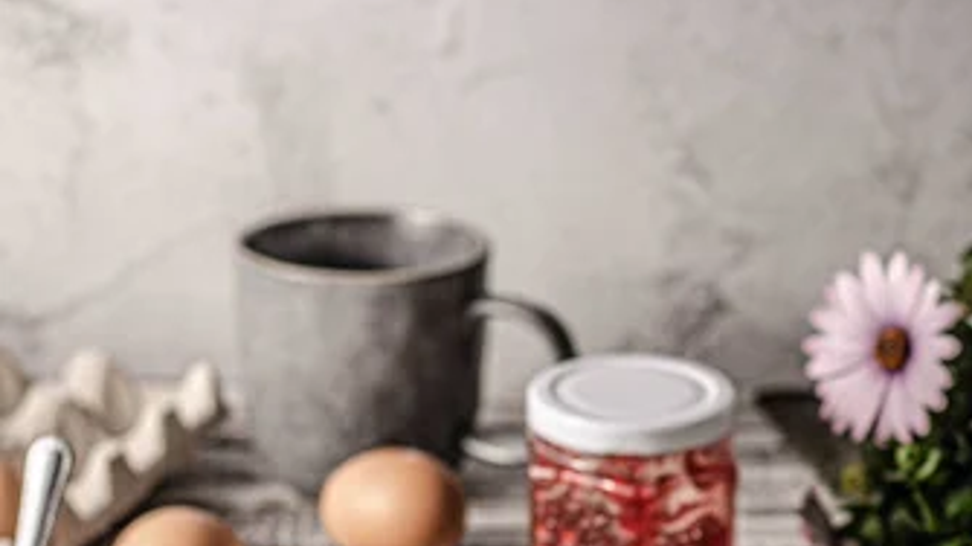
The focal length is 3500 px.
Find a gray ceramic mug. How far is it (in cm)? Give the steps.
Pixel: (369, 338)
Opposite edges: (242, 349), (558, 318)
Size in the image = sqrt((558 - 242)^2 + (349 - 318)^2) = 318 px
Actual size: about 10.4 cm
Distance from the camera = focal length * actual size / size in the image = 3500 * 10.4 / 318 = 114.5 cm
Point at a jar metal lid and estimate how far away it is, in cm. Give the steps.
Pixel: (631, 405)
Opposite edges: (529, 405), (735, 405)
Size in the image = 735 - 529 = 206 px
Actual size: about 5.9 cm
Distance from the camera = focal length * actual size / size in the image = 3500 * 5.9 / 206 = 100.2 cm
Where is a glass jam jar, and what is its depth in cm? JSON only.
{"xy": [631, 527], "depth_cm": 100.6}
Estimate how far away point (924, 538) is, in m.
1.043
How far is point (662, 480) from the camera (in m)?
1.002
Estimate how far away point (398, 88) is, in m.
1.259
